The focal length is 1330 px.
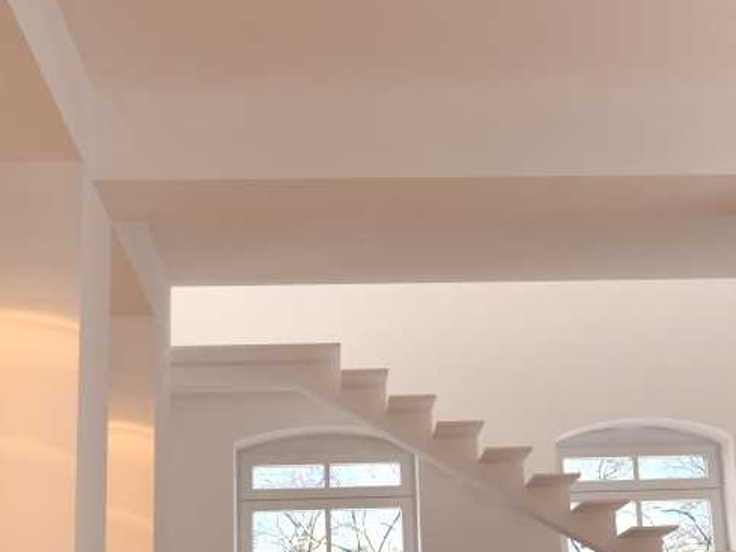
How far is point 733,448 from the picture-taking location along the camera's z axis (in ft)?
31.1

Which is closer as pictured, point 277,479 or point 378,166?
point 378,166

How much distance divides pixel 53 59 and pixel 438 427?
4.16 m

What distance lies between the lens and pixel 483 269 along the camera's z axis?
832 centimetres

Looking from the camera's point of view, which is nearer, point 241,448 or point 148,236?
point 148,236

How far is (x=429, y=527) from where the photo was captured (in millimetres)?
9262

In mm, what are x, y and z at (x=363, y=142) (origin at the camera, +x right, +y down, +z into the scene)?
(-17, -576, 5863)

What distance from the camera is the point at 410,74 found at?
5.79m

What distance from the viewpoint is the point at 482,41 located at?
18.1 ft

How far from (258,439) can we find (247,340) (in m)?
0.72

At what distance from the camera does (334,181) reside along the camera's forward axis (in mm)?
5839

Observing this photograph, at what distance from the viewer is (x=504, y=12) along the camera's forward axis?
5302mm

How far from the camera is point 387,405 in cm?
864

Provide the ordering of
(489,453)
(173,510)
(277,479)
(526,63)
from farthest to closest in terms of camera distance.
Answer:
(277,479)
(173,510)
(489,453)
(526,63)

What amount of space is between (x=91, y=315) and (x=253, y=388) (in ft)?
11.3

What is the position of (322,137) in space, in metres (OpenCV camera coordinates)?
(-0.19, -0.59, 5.86)

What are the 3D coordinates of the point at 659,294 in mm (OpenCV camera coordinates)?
(2165, 133, 9842)

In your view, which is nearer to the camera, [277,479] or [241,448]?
[241,448]

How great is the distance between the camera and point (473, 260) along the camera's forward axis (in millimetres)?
8146

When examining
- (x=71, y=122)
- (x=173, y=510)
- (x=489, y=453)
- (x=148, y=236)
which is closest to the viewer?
(x=71, y=122)

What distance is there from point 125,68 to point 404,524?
4891 millimetres

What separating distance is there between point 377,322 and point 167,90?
4098 mm

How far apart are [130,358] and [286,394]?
6.87 ft
